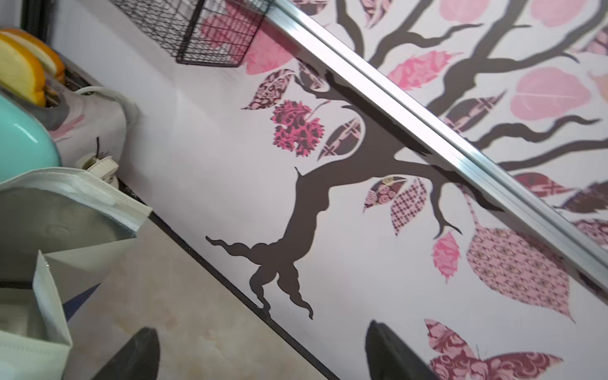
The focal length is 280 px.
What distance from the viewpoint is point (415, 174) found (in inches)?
16.63

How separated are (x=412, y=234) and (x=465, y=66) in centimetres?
22.3

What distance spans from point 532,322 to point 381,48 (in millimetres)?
429

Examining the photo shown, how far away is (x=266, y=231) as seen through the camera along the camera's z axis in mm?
515

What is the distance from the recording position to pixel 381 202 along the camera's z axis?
0.45m

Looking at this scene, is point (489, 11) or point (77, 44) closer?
point (489, 11)

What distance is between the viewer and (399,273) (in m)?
0.49

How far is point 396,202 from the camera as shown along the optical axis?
444mm

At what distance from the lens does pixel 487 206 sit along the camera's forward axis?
41.9 centimetres

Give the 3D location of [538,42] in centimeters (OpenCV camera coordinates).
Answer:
(24.9, -14.9, 33.9)

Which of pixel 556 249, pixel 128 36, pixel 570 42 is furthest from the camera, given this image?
pixel 128 36

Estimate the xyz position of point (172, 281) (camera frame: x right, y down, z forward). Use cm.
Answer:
(-23.5, 15.2, 46.7)

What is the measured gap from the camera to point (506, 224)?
0.42m

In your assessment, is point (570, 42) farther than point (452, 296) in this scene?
No

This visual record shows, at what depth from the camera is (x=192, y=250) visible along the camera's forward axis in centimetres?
55.9

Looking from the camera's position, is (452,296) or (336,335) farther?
(336,335)

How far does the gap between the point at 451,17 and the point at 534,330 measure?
17.01 inches

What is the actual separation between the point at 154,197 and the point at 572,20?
0.65 m

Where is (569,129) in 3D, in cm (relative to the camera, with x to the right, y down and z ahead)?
(29.5, -6.4, 36.5)

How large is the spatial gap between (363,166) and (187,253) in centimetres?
36.6

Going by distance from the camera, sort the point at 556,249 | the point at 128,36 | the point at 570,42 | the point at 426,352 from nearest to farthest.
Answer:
1. the point at 570,42
2. the point at 556,249
3. the point at 128,36
4. the point at 426,352

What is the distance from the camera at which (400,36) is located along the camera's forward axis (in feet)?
1.18

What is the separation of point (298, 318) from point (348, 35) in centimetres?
48.1
